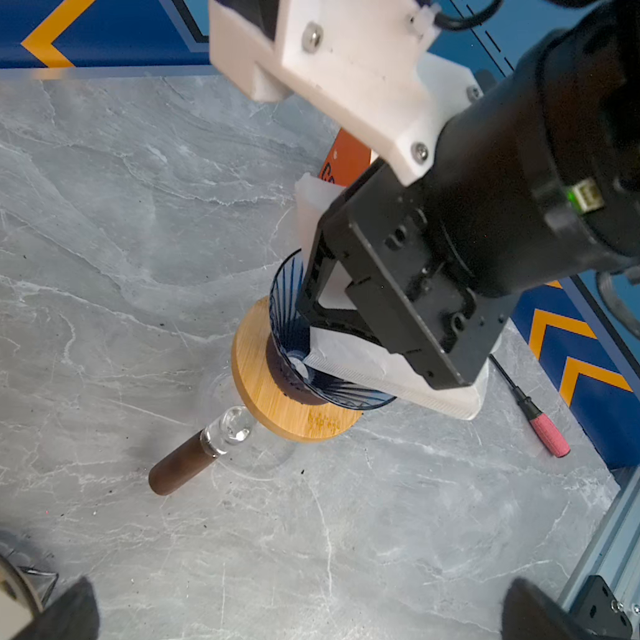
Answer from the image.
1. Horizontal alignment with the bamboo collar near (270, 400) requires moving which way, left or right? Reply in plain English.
To reach the bamboo collar near (270, 400), the hand has to go left.
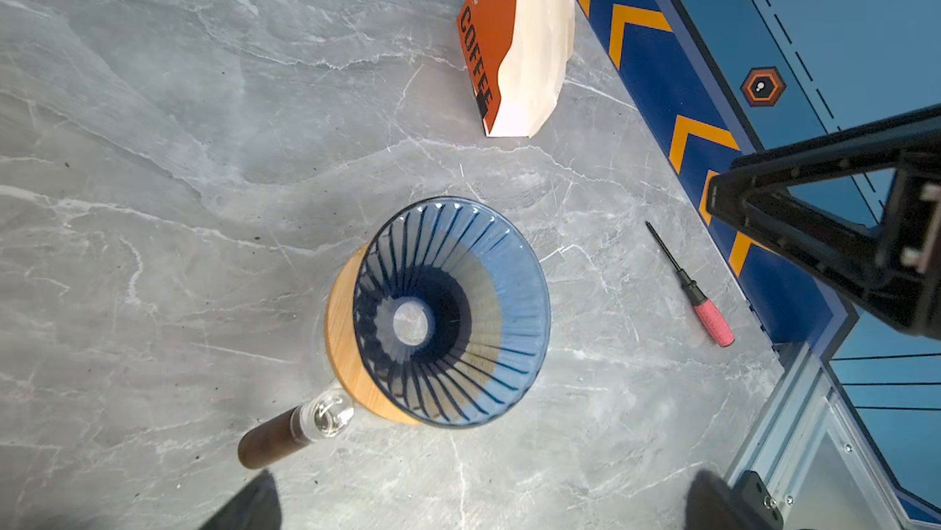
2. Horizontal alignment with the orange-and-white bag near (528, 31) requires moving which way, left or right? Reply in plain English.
To reach the orange-and-white bag near (528, 31), the hand has to go right.
